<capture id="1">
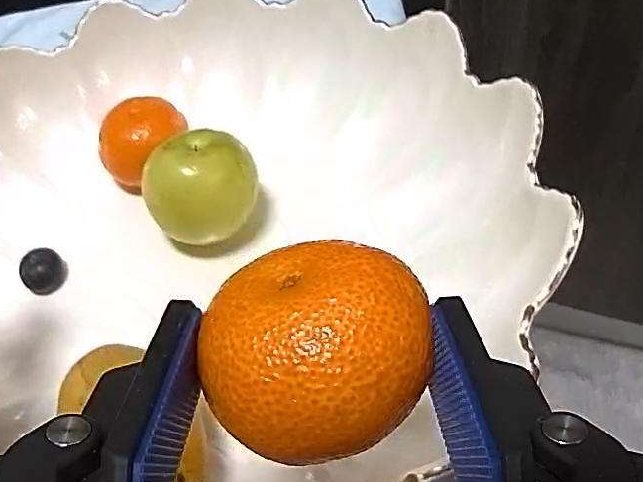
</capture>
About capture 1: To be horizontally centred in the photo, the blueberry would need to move right.
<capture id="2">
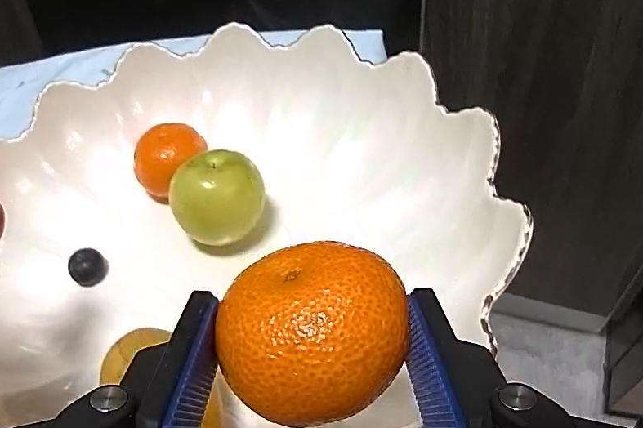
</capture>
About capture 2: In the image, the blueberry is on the left.
